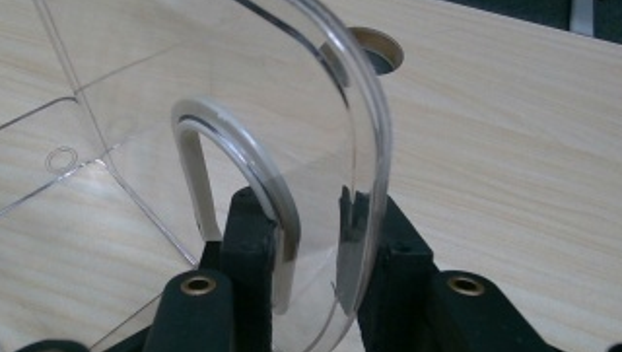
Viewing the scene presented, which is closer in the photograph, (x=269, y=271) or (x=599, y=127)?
(x=269, y=271)

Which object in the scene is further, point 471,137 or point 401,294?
point 471,137

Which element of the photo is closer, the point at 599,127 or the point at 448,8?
the point at 599,127

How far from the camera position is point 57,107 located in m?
0.22

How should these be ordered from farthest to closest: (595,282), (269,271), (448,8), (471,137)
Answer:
(448,8)
(471,137)
(595,282)
(269,271)

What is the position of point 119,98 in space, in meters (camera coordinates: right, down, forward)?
(-0.074, -0.030, 0.158)

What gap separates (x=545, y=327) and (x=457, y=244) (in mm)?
48

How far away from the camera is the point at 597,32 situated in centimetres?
156.8

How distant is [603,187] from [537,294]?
0.275 feet

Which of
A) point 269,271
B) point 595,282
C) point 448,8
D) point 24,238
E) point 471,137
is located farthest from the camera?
point 448,8

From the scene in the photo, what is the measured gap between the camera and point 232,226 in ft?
0.27

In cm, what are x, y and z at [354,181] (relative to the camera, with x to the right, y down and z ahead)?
(0.7, 0.1, 7.4)

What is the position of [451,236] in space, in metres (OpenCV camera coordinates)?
(0.066, 0.029, 0.204)

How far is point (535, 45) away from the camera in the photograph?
12.19 inches

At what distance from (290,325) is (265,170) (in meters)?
0.06

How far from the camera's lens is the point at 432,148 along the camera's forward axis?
9.32 inches

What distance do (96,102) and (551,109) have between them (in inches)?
10.04

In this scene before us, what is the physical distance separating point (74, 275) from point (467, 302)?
0.16 metres

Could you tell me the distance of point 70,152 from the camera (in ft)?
0.67

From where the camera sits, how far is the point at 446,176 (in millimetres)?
227

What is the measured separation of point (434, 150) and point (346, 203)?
0.17m

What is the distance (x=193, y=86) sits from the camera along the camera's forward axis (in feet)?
0.33

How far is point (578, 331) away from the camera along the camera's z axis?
0.606 feet
